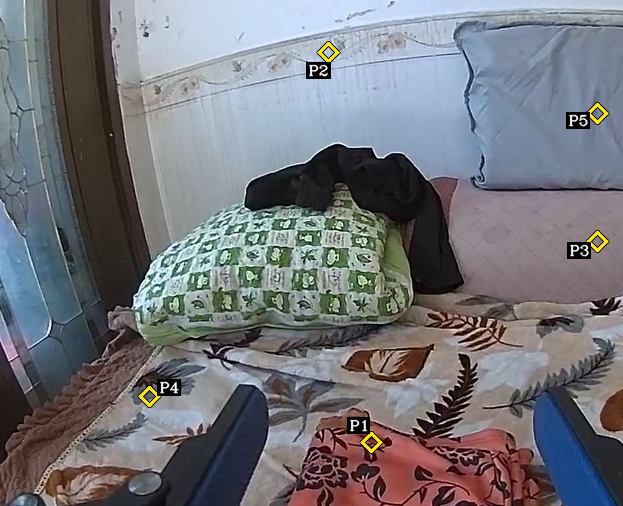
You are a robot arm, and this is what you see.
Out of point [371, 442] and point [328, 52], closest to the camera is point [371, 442].
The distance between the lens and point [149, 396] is 70.2 centimeters.
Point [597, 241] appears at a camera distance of 70.9 centimeters.
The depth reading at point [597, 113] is 75.4 centimeters.
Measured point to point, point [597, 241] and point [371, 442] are 55.8 centimeters apart.
